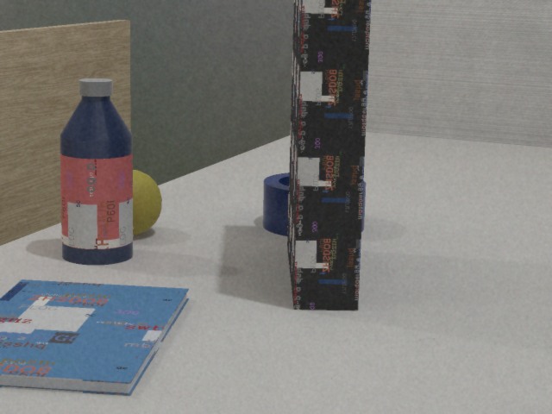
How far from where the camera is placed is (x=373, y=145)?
1.690 meters

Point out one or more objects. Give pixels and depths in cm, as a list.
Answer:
- bottle [97, 179]: 100.4 cm

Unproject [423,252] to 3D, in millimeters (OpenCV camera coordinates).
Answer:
(144, 44, 1094)

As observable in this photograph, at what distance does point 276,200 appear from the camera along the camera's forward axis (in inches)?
44.98

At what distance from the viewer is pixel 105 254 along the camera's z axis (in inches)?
40.23

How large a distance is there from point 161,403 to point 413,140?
1092 mm

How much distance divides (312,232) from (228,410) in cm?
22.3

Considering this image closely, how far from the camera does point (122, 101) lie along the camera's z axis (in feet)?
6.451

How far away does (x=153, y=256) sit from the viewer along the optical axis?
105.5 cm

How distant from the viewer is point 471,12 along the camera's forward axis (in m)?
1.712

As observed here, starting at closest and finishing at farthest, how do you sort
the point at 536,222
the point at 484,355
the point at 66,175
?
the point at 484,355 → the point at 66,175 → the point at 536,222

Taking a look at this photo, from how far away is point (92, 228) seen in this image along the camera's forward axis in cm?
101.4

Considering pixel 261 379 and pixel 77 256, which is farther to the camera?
pixel 77 256

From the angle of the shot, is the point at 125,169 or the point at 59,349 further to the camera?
the point at 125,169

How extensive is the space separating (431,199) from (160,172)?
2554 millimetres

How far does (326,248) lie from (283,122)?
2820 mm

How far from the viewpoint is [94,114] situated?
3.294 ft

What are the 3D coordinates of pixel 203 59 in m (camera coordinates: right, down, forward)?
(-0.240, -0.487, 3.703)
